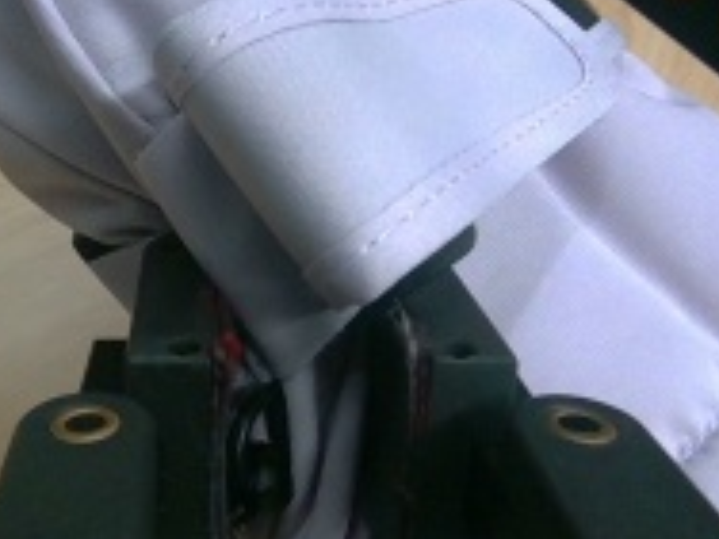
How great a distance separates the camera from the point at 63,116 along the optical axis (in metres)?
0.097

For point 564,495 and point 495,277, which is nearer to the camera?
point 564,495

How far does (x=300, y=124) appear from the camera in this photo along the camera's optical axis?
0.083 m

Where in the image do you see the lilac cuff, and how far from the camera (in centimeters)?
(388, 97), 9.0 centimeters

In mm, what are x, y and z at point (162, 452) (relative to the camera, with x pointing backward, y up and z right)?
(-76, -17, -19)

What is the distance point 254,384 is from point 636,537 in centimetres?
4.1

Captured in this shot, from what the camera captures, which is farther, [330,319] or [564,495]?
[330,319]

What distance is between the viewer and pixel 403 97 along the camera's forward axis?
91 millimetres

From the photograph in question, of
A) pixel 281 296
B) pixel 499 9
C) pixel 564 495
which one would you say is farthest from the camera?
pixel 499 9

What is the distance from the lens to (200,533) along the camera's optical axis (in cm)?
7.9

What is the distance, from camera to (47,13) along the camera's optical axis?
0.288 feet

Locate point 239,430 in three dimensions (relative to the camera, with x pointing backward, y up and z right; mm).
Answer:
(-87, -17, -13)

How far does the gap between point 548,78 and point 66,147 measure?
5.9cm

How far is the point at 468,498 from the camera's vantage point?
0.275 feet

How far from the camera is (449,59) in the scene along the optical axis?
0.099 meters

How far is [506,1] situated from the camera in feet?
0.377

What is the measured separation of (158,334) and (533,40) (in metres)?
0.063
